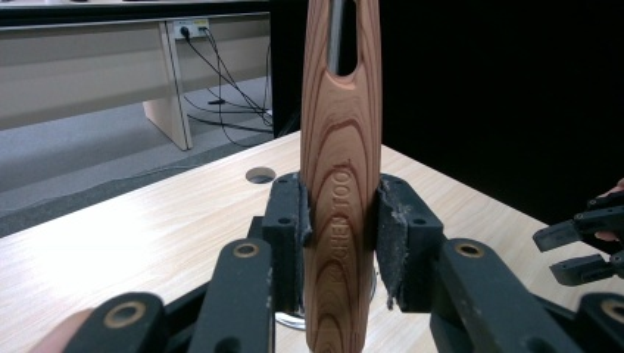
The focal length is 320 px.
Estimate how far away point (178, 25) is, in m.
1.49
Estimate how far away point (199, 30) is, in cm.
155.8
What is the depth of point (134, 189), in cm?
153.7
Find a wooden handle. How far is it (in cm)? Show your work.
Pixel: (340, 111)
Edges: (300, 174), (378, 176)
Size in the image = √((378 - 300)² + (176 - 174)²) = 78 px
True size ≈ 2.4 cm
Depth = focal length · true size / size in the image = 320 · 2.4 / 78 = 9.8 cm
